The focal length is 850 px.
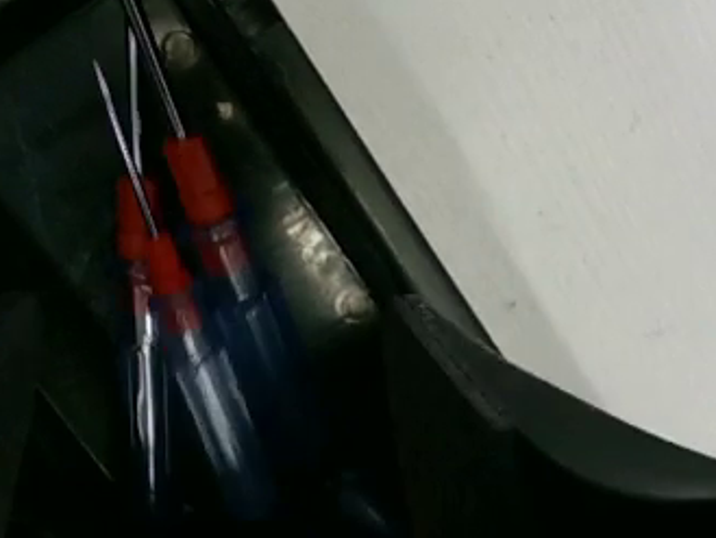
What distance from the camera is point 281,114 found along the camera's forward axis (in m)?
0.178

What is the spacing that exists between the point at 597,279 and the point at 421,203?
6.3 cm

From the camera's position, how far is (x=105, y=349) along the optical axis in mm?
242

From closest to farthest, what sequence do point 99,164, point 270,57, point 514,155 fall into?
point 270,57
point 99,164
point 514,155

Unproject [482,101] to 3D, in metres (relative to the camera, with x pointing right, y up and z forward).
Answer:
(0.036, 0.050, 0.257)

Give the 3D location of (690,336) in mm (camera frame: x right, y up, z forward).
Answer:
(107, -21, 292)

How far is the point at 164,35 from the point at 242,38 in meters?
0.070

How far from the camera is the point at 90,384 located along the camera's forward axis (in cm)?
24.3

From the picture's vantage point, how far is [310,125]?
6.65 inches

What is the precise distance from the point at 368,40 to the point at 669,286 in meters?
0.126

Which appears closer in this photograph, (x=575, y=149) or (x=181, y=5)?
(x=181, y=5)

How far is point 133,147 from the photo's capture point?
0.739ft

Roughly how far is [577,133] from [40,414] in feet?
0.590

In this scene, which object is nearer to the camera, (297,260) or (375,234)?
(375,234)

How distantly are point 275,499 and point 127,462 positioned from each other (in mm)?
50

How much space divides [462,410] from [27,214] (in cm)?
16.8

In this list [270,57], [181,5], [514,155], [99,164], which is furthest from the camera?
[514,155]

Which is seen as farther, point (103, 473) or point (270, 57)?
point (103, 473)

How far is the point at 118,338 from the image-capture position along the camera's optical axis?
0.785ft

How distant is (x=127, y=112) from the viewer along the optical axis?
0.742 ft

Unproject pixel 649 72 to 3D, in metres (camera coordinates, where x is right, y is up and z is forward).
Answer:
(0.087, 0.060, 0.266)

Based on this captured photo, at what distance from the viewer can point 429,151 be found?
0.842ft

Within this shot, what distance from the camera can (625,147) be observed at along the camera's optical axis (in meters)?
0.271
